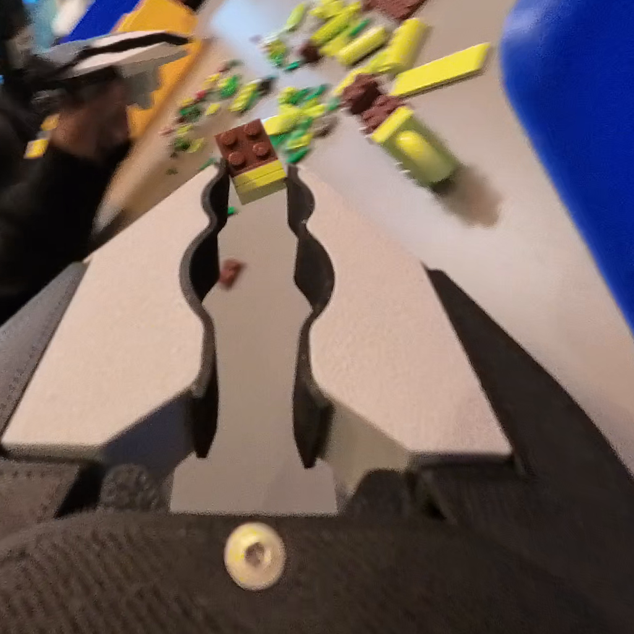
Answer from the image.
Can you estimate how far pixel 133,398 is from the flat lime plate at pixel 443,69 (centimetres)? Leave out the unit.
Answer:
21.2
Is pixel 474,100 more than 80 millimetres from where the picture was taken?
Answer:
Yes.
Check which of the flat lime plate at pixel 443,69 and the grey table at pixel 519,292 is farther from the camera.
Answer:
flat lime plate
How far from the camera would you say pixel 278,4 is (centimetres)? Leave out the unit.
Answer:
47.7
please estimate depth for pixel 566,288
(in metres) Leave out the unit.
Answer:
0.145
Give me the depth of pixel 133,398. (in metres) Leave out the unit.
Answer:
0.071
